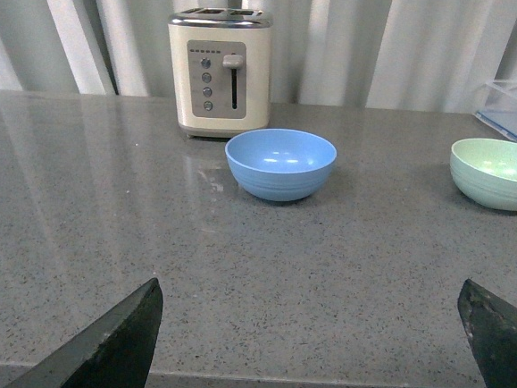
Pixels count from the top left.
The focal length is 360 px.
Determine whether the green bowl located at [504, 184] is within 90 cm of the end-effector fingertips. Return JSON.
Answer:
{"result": true}
